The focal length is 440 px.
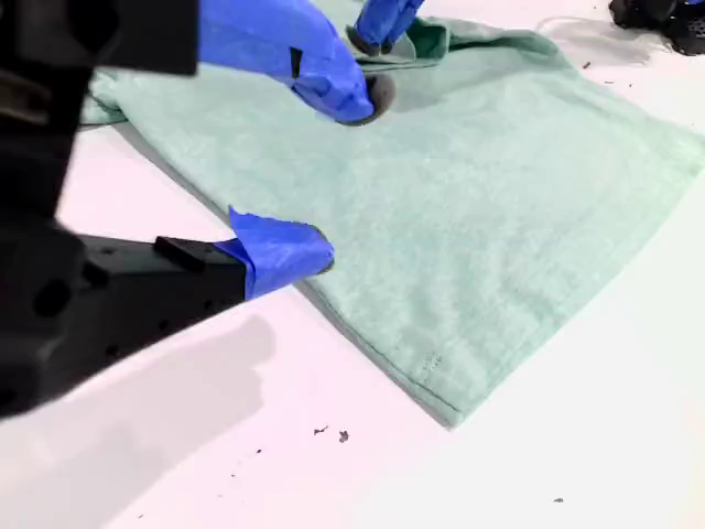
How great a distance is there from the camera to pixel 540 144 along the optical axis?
1.037ft

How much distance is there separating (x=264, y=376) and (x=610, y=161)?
28.5 centimetres

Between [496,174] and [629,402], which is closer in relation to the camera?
[629,402]

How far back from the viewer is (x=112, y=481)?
17.2cm

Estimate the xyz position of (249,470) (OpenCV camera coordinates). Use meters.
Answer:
(-0.044, 0.083, 0.180)

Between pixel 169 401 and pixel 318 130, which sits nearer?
pixel 169 401

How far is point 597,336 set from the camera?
0.764 feet

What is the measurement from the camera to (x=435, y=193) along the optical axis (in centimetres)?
27.9

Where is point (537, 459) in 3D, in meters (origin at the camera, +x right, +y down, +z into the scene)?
(0.081, 0.084, 0.193)

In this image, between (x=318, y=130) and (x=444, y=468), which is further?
(x=318, y=130)

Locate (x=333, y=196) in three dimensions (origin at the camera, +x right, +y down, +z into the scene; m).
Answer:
(-0.014, -0.046, 0.272)

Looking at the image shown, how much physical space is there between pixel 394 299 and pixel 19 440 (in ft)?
0.58

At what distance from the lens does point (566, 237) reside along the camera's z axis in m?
0.27

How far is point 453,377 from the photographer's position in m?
0.21

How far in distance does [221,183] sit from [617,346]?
24.6cm

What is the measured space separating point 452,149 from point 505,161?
38mm

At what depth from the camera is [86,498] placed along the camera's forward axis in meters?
0.17

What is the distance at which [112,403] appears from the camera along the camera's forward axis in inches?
7.47

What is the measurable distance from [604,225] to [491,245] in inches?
3.29

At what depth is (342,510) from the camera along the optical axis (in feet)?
0.57
